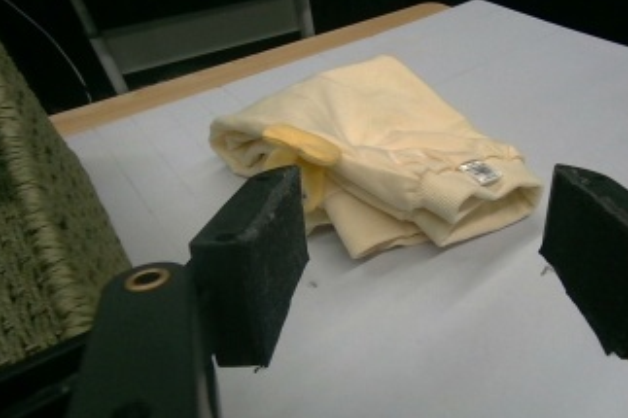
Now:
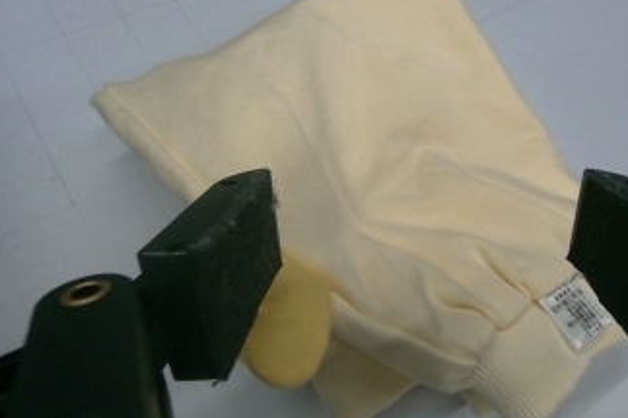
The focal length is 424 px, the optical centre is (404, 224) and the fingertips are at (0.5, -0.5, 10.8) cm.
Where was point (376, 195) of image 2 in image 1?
[365, 144]
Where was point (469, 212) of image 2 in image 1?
[417, 143]
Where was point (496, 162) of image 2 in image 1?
[435, 131]
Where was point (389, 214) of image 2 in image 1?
[372, 149]
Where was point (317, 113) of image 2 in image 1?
[329, 111]
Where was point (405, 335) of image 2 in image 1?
[380, 168]
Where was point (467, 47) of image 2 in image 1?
[412, 85]
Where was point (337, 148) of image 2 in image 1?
[342, 127]
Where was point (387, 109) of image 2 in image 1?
[368, 112]
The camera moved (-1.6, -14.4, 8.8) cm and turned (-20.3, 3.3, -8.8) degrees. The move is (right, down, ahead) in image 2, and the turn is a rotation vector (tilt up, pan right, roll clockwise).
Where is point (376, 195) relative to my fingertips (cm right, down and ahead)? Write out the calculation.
Match in image 1: (365, 144)
Lens distortion: small
Without the rotation = (365, 144) rotated by (20.3, -3.3, 8.8) degrees = (360, -40)
Disparity in y = -40 - 195 = -235 px
Pixels from centre = -40 - 224 = -264 px
Depth = (focal length * move down - pixels from centre * move ahead) / disparity = (424 * (-14.4) - (-264) * 8.8) / (-235) = (-6105.6 - (-2323.2)) / (-235) = -3782.4 / (-235) = 16.1 cm
Right of the camera = (x - centre x) * depth / focal length = (376 - 404) * 16.1 / 424 = -1.1 cm
Down from the camera = (y - centre y) * depth / focal length = (195 - 224) * 16.1 / 424 = -1.1 cm
Offset = (right, down, depth) - fingertips = (-1.1, -1.1, 16.1) - (0.5, -0.5, 10.8) = (-1.6, -0.6, 5.3) cm
Would the fingertips close on that exact spot? no
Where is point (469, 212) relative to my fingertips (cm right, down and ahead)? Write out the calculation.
Match in image 1: (417, 143)
Lens distortion: small
Without the rotation = (417, 143) rotated by (20.3, -3.3, 8.8) degrees = (419, -30)
Disparity in y = -30 - 212 = -242 px
Pixels from centre = -30 - 224 = -254 px
Depth = (focal length * move down - pixels from centre * move ahead) / disparity = (424 * (-14.4) - (-254) * 8.8) / (-242) = (-6105.6 - (-2235.2)) / (-242) = -3870.4 / (-242) = 16.0 cm
Right of the camera = (x - centre x) * depth / focal length = (469 - 404) * 16.0 / 424 = 2.5 cm
Down from the camera = (y - centre y) * depth / focal length = (212 - 224) * 16.0 / 424 = -0.5 cm
Offset = (right, down, depth) - fingertips = (2.5, -0.5, 16.0) - (0.5, -0.5, 10.8) = (2.0, 0.0, 5.2) cm
Would the fingertips close on that exact spot? no
